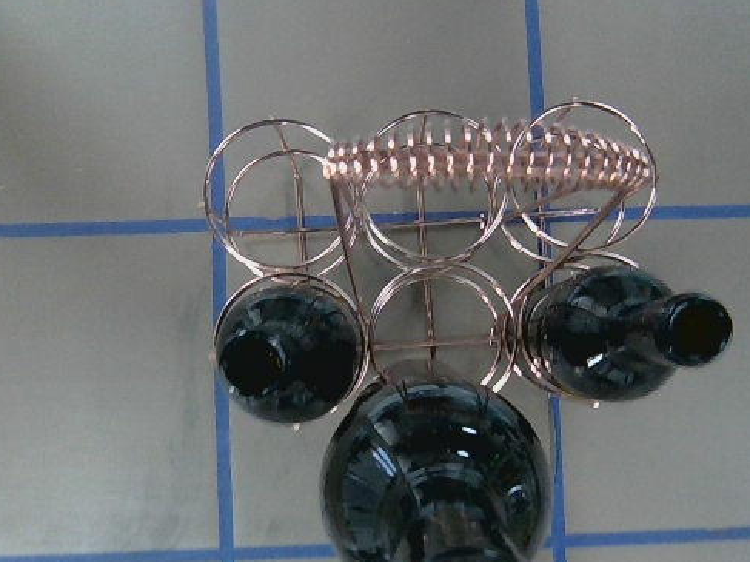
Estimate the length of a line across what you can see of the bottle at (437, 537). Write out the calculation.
True size ~ 6.3 cm
Edge pixels: (333, 539), (540, 537)
Apparent size = sqrt((540 - 333)**2 + (539 - 537)**2) = 207 px
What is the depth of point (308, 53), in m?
0.519
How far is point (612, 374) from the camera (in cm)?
34.6
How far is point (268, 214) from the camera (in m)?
0.514
